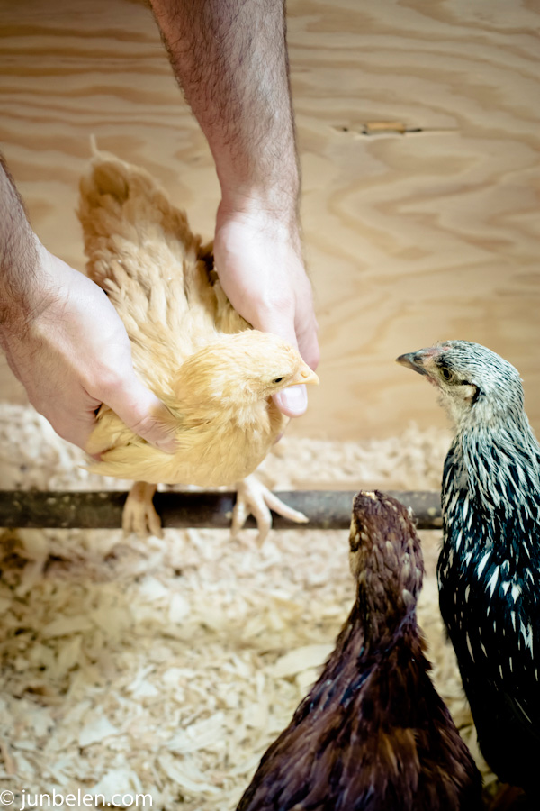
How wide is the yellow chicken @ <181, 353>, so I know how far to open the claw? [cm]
Somewhere near 11.5 cm.

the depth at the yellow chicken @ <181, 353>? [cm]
49.6 cm, roughly.

